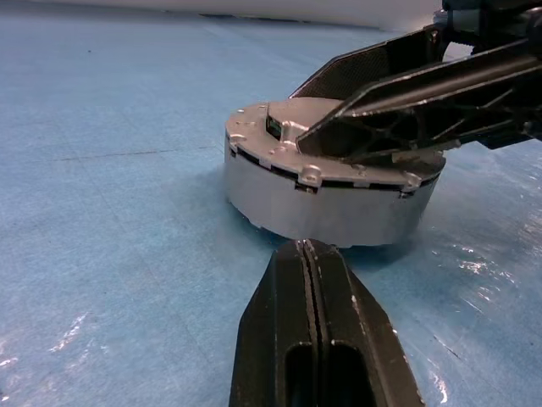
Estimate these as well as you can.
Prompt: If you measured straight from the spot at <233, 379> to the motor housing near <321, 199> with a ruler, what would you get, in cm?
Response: 7 cm

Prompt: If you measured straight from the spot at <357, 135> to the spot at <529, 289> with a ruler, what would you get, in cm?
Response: 12 cm

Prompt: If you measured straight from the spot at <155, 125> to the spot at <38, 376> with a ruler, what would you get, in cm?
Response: 16 cm

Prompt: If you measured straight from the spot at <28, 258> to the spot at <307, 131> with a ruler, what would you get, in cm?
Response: 11 cm

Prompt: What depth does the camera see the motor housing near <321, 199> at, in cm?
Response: 11 cm

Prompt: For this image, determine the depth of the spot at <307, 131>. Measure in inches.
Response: 5 in

